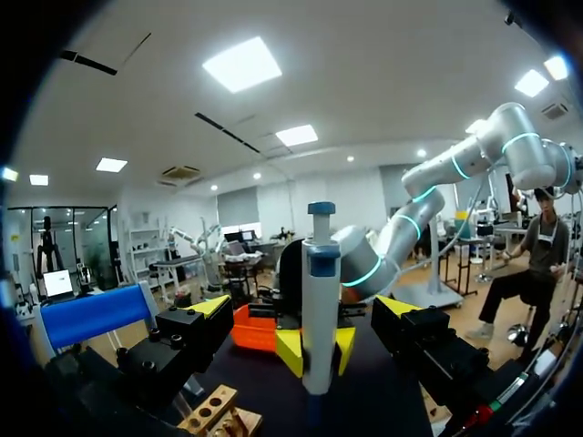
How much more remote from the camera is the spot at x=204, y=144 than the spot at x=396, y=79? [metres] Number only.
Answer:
1.12
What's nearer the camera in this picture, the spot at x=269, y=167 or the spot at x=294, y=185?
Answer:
spot at x=269, y=167
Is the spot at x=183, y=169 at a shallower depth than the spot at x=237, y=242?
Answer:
No
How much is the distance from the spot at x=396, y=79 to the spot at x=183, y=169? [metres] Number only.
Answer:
4.12
